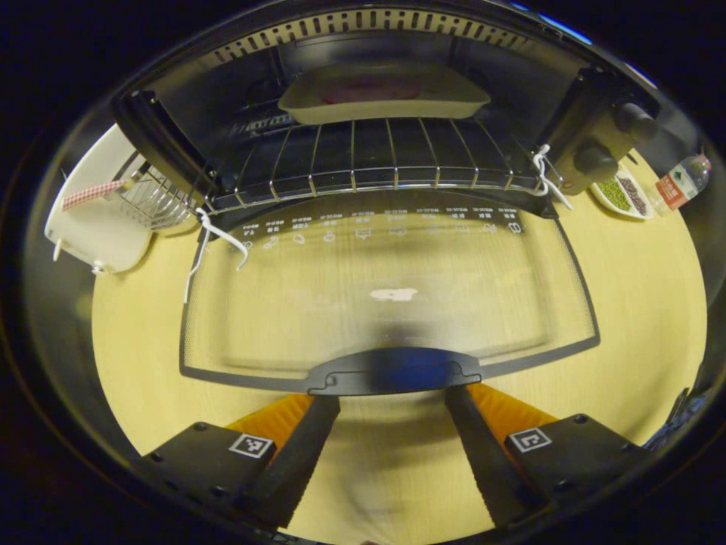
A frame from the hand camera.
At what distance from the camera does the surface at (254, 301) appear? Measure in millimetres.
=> 178 mm
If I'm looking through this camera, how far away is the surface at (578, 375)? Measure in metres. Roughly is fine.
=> 0.12 m
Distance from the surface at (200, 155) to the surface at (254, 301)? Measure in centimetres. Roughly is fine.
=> 14 cm
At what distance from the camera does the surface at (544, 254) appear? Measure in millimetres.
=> 162 mm
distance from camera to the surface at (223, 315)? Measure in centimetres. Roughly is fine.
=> 18 cm
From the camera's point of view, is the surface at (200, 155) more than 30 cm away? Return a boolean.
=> False
